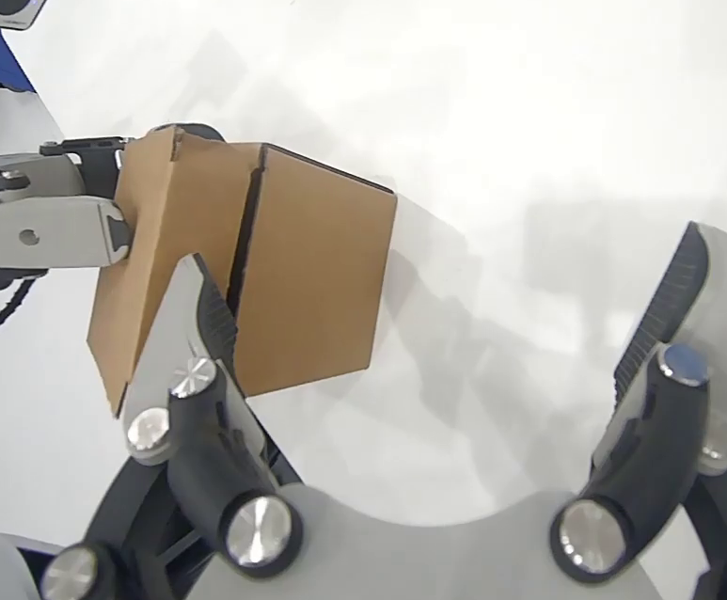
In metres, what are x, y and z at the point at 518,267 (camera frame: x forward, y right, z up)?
(0.174, 0.064, 0.012)

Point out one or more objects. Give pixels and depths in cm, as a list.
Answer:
- carton (293,281): 17.0 cm

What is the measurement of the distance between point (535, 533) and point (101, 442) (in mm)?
1737

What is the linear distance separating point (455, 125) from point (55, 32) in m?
0.45

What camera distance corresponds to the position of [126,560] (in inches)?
3.11

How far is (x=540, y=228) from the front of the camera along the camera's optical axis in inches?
6.65

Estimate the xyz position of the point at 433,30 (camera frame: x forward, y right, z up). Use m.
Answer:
(0.197, 0.035, 0.128)

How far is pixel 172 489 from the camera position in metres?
0.08

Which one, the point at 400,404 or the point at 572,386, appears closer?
the point at 572,386

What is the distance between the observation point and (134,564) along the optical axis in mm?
80

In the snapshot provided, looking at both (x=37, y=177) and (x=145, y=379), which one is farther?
(x=37, y=177)

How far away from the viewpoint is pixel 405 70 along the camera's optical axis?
20.5 cm

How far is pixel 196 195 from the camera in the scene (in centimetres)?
13.9

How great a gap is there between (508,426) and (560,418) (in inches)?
0.78

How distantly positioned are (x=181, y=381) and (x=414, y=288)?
124 mm

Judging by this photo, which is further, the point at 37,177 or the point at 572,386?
the point at 37,177

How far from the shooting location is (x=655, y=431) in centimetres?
6.5

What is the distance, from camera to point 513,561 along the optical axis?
0.06m
